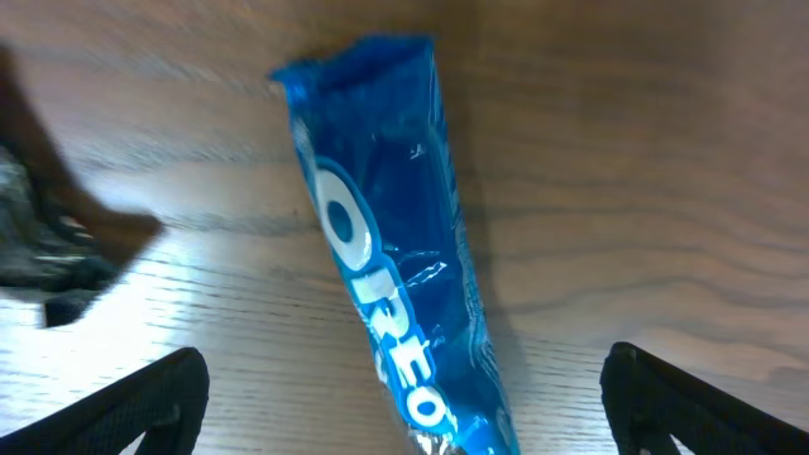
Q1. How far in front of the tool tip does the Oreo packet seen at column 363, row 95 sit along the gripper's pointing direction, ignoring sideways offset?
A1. Around 3.3 centimeters forward.

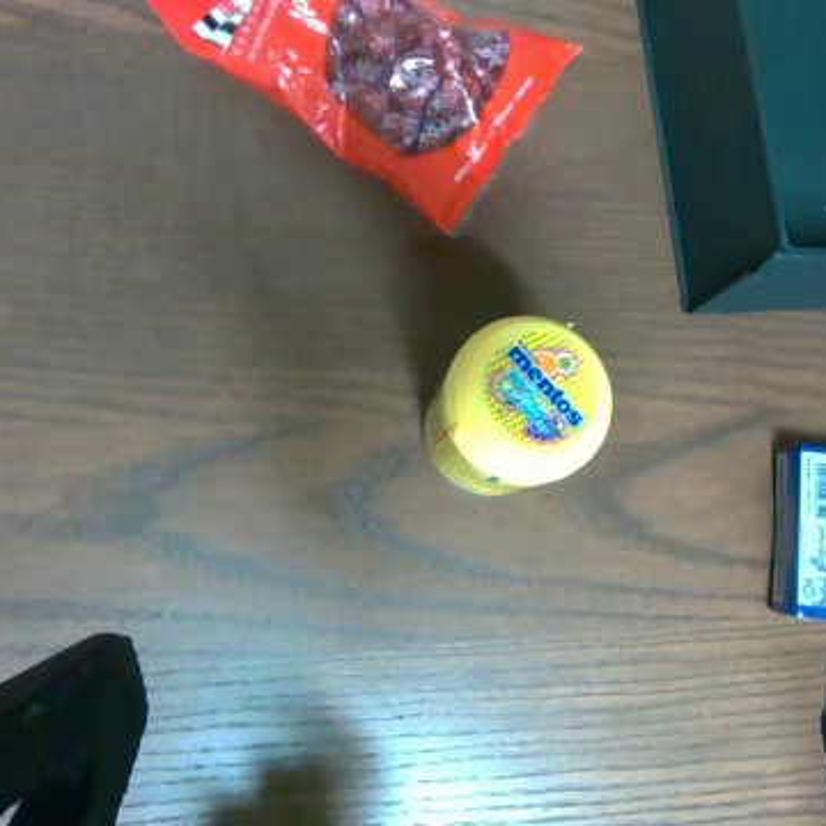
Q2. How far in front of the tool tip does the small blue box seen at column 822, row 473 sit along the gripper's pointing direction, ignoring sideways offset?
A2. Around 21.7 centimeters forward.

